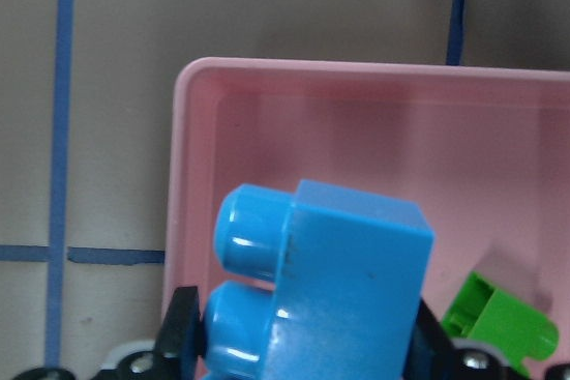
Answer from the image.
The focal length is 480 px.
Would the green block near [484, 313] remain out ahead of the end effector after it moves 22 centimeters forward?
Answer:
No.
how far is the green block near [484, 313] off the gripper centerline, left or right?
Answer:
Roughly 11.5 centimeters right.
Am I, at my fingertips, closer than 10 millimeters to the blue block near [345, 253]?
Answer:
No.
